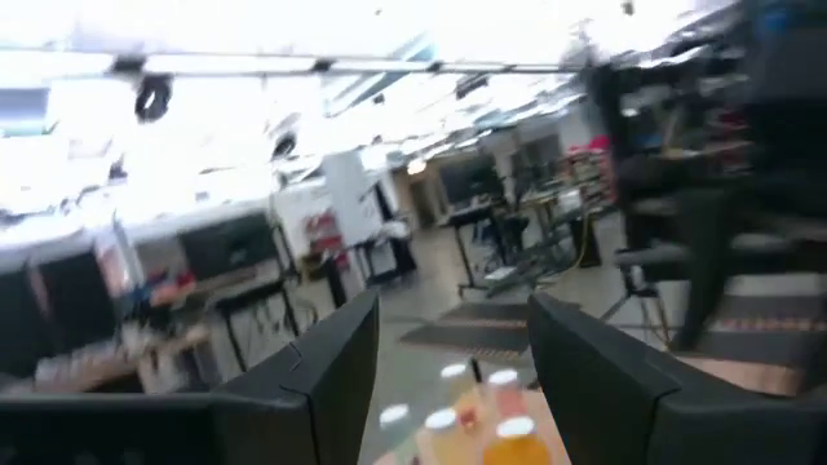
tool-frame planar end effector move to the smooth white cap at (504, 376) (centimetres; count right and up as positive):
[+6.7, -18.9]
the smooth white cap at (504, 376) forward separation from the gripper tips along the tool axis (centimetres):
21.1
